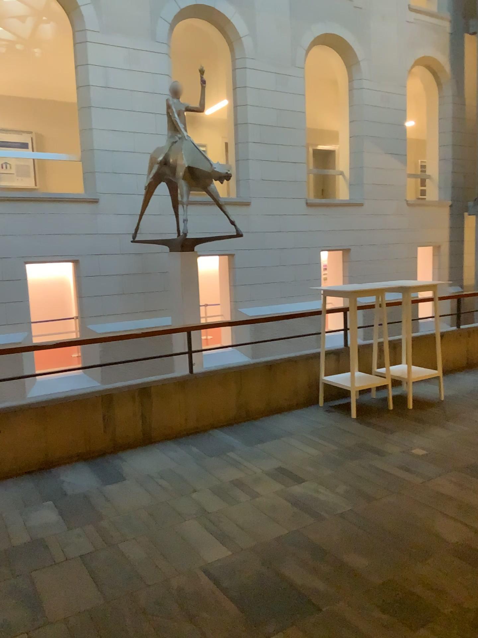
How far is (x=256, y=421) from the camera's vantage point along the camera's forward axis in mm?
4965

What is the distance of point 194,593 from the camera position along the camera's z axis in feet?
7.89

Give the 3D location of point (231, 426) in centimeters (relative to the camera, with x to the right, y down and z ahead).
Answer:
(-6, 104, 482)

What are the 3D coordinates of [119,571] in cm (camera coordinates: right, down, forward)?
(-59, 128, 262)

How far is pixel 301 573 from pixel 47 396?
2.46 meters

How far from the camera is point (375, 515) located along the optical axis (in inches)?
120

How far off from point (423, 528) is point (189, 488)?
4.79 ft

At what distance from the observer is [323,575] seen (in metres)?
2.51

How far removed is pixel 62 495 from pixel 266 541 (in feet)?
4.71

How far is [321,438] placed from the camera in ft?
14.3

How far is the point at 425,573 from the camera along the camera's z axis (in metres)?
2.50

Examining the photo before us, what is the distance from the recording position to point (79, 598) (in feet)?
7.92

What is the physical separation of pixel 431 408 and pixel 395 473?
5.27ft

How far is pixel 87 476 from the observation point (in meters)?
3.75

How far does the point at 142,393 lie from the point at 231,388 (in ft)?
2.86

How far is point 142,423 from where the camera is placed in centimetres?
441

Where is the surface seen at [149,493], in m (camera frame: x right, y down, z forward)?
(-0.57, 1.17, 3.43)
